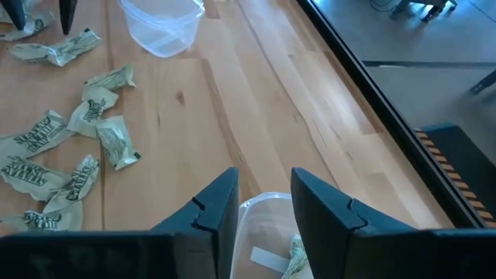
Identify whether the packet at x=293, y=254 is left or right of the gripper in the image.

My answer: right.

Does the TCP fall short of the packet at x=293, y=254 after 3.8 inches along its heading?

No

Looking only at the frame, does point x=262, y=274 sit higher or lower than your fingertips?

In the frame, point x=262, y=274 appears lower than the fingertips.

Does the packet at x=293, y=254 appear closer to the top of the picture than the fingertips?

No.

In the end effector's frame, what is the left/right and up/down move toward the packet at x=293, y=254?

The gripper should go 1.2 inches right and 4.6 inches down.

